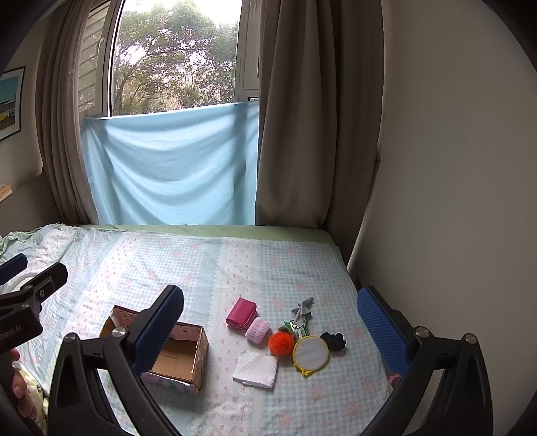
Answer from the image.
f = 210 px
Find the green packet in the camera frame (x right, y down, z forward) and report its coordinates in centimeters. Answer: (8.3, 29.8, 57.7)
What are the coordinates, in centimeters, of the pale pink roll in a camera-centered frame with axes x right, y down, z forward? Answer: (-3.4, 29.9, 55.7)
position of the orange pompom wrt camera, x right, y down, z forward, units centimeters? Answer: (3.2, 31.1, 50.7)
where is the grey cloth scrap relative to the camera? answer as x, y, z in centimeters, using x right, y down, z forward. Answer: (10.8, 25.7, 62.1)
